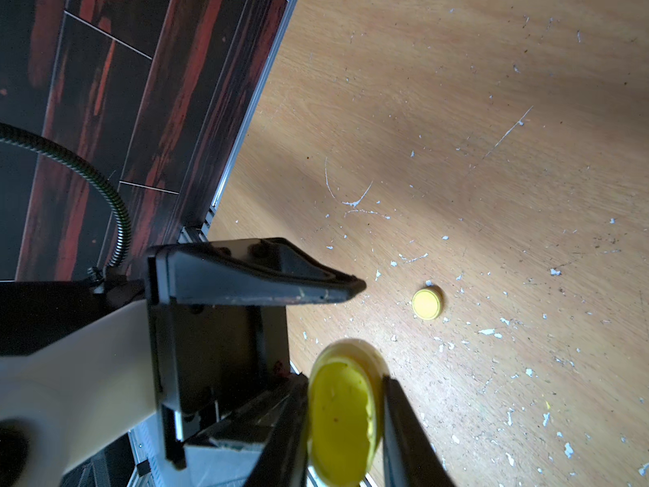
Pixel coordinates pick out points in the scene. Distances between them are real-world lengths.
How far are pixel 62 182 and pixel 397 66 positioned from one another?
1.999 feet

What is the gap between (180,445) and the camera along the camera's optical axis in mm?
135

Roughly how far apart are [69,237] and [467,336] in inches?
28.84

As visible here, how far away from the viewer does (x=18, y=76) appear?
0.421 metres

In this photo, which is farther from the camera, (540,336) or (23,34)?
(23,34)

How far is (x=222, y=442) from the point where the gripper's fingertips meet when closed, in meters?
0.060

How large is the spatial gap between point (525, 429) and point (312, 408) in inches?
10.95

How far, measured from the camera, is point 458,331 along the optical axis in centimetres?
28.9

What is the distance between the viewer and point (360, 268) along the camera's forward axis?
0.371 meters

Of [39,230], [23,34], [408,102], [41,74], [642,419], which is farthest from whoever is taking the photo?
[39,230]

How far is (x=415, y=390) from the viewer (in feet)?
1.032

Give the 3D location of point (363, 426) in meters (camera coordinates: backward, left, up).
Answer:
(-0.075, -0.011, -0.047)

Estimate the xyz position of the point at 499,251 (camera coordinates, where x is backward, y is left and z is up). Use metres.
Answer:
(-0.269, -0.178, -0.007)

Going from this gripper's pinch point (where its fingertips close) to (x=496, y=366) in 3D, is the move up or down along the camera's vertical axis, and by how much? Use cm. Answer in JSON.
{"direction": "down", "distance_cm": 6.4}

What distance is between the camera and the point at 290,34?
49.7 cm

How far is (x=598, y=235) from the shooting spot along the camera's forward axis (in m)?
0.222

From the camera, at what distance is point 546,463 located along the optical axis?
0.236 metres

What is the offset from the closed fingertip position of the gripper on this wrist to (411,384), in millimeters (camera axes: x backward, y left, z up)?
(-222, -99, -105)

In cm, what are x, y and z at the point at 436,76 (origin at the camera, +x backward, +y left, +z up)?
(-32.0, -13.6, 18.8)

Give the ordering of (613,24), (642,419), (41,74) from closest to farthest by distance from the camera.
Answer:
1. (642,419)
2. (613,24)
3. (41,74)

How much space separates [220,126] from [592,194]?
0.658 metres

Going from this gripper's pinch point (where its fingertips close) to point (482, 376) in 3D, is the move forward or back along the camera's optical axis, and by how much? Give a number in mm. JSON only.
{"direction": "forward", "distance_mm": 176}

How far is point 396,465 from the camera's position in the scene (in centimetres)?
6.3

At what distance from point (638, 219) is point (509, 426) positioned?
20.3cm

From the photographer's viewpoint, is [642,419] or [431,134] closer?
[642,419]

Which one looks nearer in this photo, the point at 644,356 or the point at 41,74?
the point at 644,356
